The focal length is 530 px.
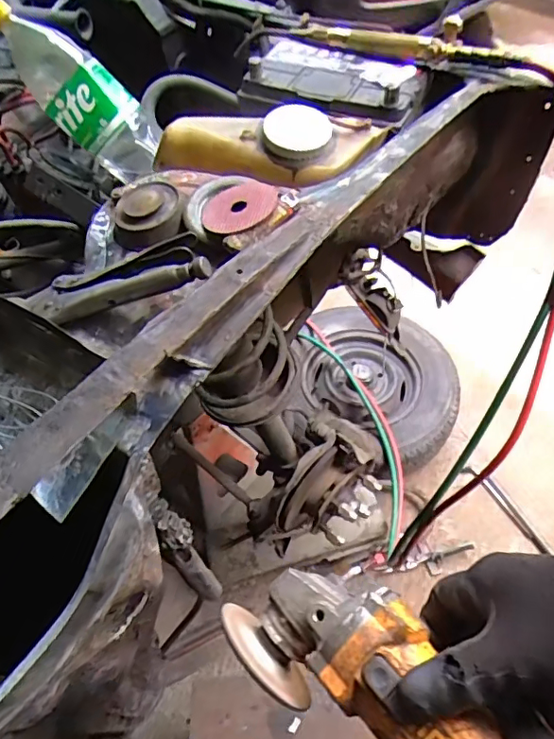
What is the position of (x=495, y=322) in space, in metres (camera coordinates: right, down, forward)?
(0.827, -0.177, 2.008)

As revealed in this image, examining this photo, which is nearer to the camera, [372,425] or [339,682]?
[339,682]

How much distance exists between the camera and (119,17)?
90.2 cm

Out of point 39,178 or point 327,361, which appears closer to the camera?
point 39,178

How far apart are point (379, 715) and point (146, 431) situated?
0.800 feet

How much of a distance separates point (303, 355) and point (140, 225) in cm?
105.5

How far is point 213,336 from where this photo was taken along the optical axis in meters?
0.43

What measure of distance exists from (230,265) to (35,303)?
7.65 inches

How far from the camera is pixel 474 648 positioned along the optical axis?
279mm

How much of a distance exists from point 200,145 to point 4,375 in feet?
0.99

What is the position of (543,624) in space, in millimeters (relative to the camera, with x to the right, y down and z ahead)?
(132, 126, 263)

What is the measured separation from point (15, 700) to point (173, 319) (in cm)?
30.7

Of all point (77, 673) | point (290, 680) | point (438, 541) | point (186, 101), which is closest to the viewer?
point (290, 680)

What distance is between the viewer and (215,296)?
418mm

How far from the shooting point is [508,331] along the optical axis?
2003mm

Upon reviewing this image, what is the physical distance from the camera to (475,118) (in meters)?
0.68

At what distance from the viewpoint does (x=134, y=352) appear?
1.266ft

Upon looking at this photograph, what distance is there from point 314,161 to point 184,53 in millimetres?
503

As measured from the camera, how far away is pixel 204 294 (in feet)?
1.36

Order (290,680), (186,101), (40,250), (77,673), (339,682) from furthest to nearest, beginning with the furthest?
(186,101), (40,250), (77,673), (290,680), (339,682)

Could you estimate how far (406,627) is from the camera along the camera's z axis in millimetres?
311

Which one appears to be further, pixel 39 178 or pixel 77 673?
pixel 39 178

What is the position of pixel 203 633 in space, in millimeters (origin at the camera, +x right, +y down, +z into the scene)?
(-166, 599, 1204)
